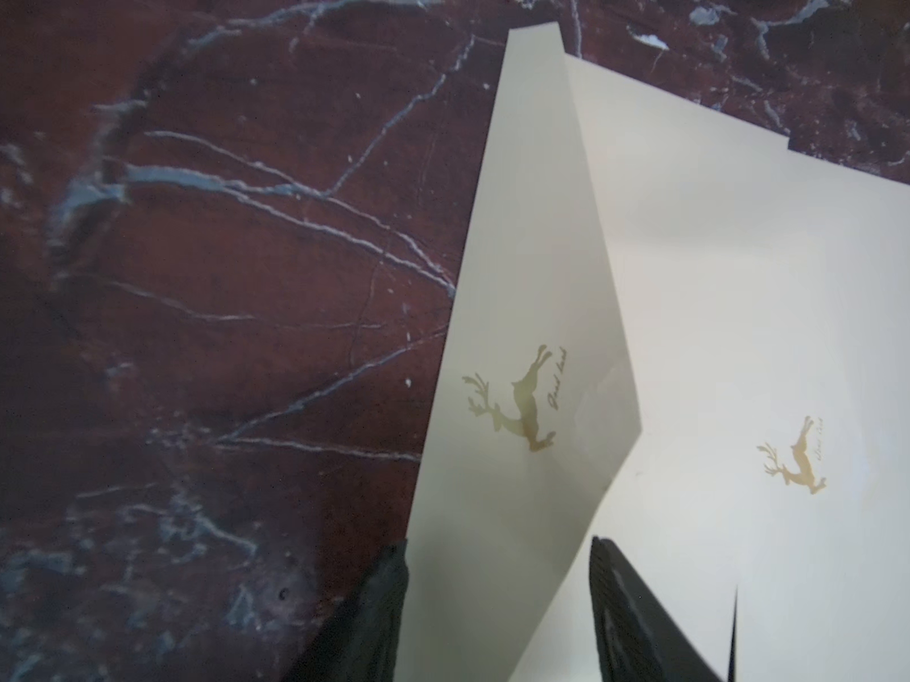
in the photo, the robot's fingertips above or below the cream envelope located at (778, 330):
Below
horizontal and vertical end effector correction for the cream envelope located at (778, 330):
Right by 0.10 m, up by 0.03 m
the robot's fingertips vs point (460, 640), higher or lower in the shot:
Higher
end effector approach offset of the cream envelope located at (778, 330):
0.07 m
